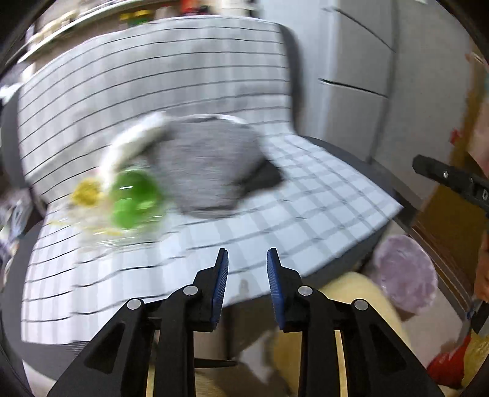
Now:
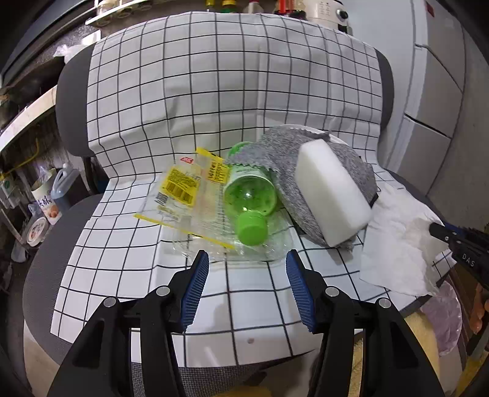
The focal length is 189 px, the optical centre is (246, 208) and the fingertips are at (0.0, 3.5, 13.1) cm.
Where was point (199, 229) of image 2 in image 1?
[103, 226]
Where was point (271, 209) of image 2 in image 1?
[158, 196]
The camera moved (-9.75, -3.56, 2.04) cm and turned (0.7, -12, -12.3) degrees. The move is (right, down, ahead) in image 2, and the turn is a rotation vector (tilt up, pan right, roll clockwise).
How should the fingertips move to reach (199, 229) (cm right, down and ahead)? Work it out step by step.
Same point in image 1: (103, 226)
Lens distortion: too large to triangulate
Depth ≈ 19.8 cm
Right of the camera = (x − centre x) × depth ÷ focal length = (199 − 246) × 19.8 ÷ 189 = -4.9 cm
Down from the camera = (y − centre y) × depth ÷ focal length = (229 − 208) × 19.8 ÷ 189 = 2.2 cm
Offset = (right, down, depth) − fingertips = (-4.9, 2.2, 19.8) − (0.0, 3.5, 13.1) = (-4.9, -1.3, 6.7) cm
Between the fingers? no
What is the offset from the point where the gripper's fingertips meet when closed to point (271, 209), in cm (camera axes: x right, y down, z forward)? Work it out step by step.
Same point in image 1: (158, 196)
Lens distortion: too large to triangulate
Depth ≈ 23.5 cm
Right of the camera = (x − centre x) × depth ÷ focal length = (271 − 246) × 23.5 ÷ 189 = 3.1 cm
Down from the camera = (y − centre y) × depth ÷ focal length = (209 − 208) × 23.5 ÷ 189 = 0.1 cm
Offset = (right, down, depth) − fingertips = (3.1, 0.1, 23.5) − (0.0, 3.5, 13.1) = (3.1, -3.4, 10.4) cm
Between the fingers? no
